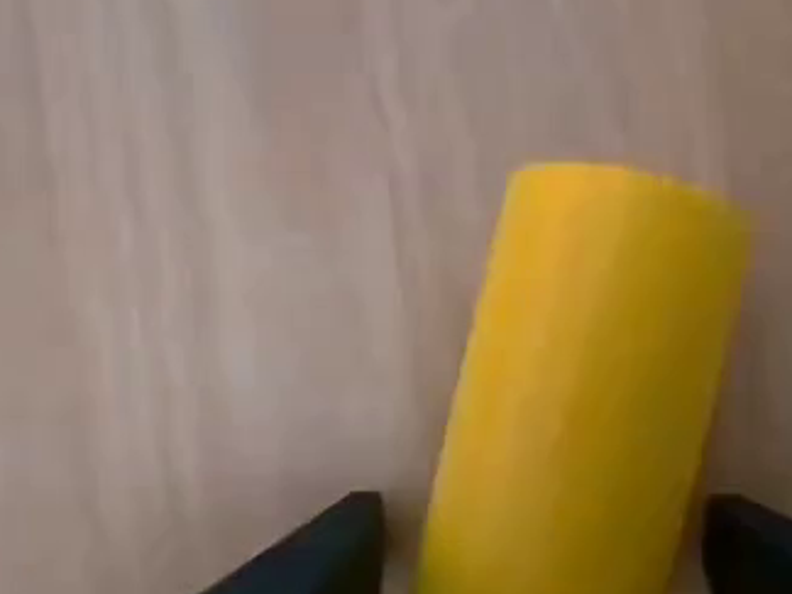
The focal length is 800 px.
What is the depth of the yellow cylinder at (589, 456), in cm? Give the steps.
True size ≈ 2.7 cm
Opposite edges: (451, 421), (692, 482)
Size in the image = √((692 - 451)² + (482 - 421)²) = 249 px
Depth = focal length · true size / size in the image = 800 · 2.7 / 249 = 8.7 cm
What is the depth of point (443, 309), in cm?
10.8
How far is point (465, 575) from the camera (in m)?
0.083
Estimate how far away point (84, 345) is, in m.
0.109
